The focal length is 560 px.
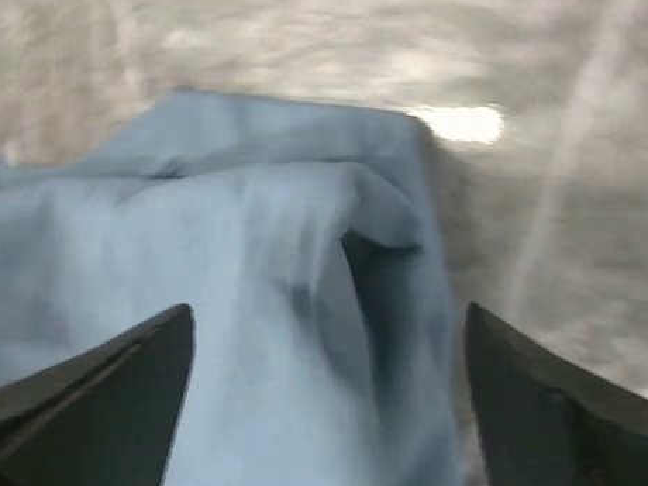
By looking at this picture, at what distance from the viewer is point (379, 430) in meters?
0.18

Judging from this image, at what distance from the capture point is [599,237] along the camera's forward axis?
0.16 meters

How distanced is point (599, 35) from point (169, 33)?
159 millimetres

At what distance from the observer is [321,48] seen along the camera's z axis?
0.19 meters

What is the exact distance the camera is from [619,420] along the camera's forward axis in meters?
0.07

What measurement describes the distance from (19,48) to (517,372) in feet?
0.90

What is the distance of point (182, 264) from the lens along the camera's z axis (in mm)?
217

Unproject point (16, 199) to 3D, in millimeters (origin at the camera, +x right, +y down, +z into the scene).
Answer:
(-145, -21, 266)

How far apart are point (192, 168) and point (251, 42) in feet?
0.19

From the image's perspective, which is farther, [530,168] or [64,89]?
[64,89]

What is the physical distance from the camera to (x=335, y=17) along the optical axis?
0.622ft

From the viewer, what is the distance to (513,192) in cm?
17.3

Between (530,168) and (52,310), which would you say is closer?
(530,168)

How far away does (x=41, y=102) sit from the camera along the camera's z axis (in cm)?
27.1

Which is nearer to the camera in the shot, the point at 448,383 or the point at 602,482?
the point at 602,482

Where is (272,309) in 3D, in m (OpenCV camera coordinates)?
(-0.018, 0.023, 0.192)

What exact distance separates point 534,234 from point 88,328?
0.661 ft

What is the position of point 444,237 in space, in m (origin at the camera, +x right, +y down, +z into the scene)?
(0.041, -0.002, 0.186)

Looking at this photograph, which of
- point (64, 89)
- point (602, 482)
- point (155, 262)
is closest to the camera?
point (602, 482)

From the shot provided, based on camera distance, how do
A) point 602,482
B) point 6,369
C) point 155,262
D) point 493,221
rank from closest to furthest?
point 602,482 → point 493,221 → point 155,262 → point 6,369

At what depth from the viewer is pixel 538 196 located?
6.65 inches

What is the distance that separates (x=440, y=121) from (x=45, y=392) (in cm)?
13.8

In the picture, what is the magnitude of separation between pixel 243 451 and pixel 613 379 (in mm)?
138
